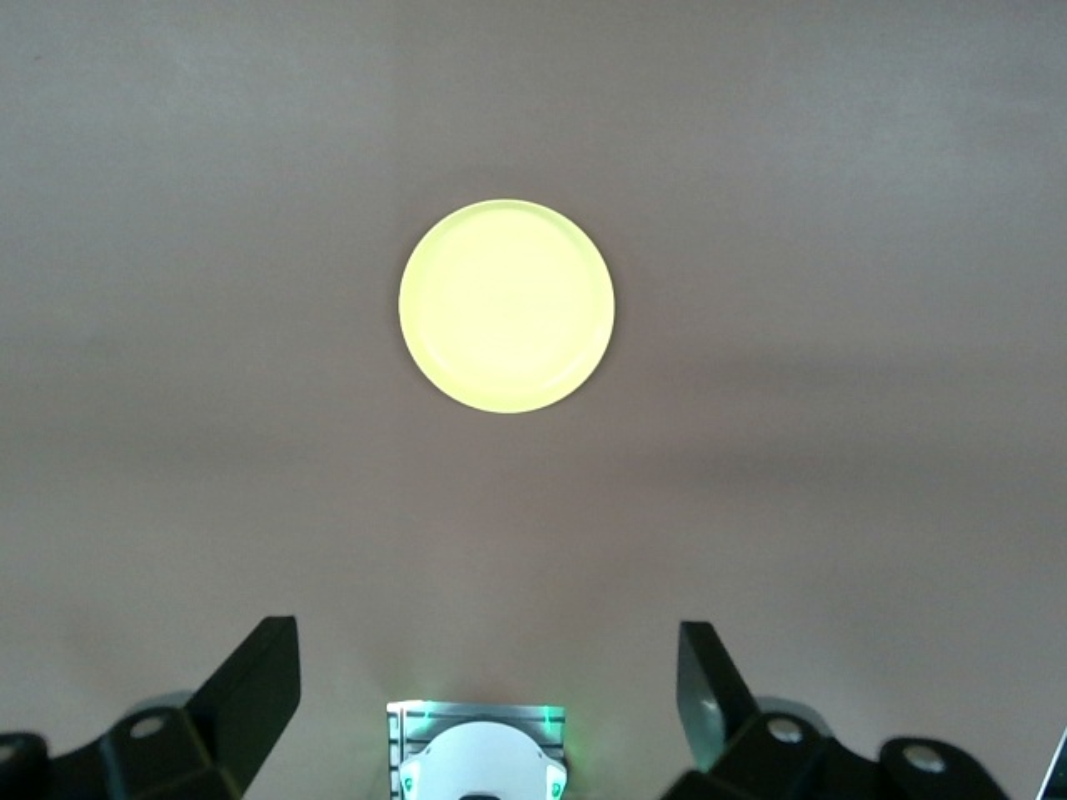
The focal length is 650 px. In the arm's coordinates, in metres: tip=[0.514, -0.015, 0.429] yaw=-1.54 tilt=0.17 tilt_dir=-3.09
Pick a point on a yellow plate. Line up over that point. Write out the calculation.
Yellow plate: pixel (505, 287)
Spot straight below the gripper: (518, 333)
Gap right in the image ≈ -0.010 m
Gap up in the image ≈ 0.041 m
Image right, in the arm's axes = (cos(yaw), sin(yaw)) = (cos(-1.54), sin(-1.54)) = (0.031, -1.000)
Image up, in the arm's axes = (-sin(yaw), cos(yaw)) = (1.000, 0.031)
Move = gap right × image right + gap up × image up = -0.010 × (0.031, -1.000) + 0.041 × (1.000, 0.031) = (0.041, 0.011) m
Goal = tip + move = (0.514, -0.015) + (0.041, 0.011) = (0.555, -0.004) m
Distance to move = √(0.041² + 0.011²) = 0.042 m
Lined up before moving (within 0.02 m)? 0.042 ≥ 0.02, so no
